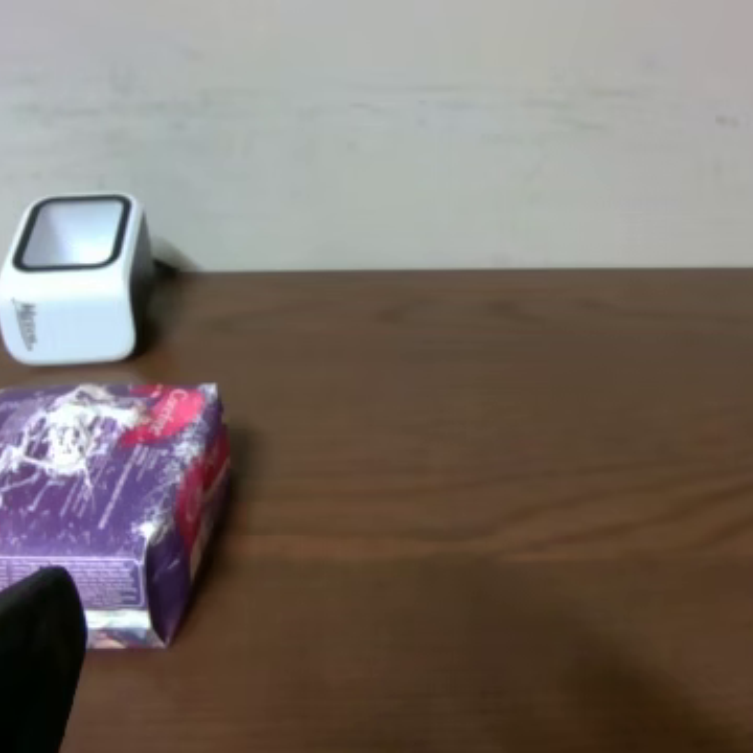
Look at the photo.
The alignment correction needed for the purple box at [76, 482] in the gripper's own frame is 14 centimeters to the left and 8 centimeters down.
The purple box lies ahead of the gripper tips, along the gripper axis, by 16 centimeters.
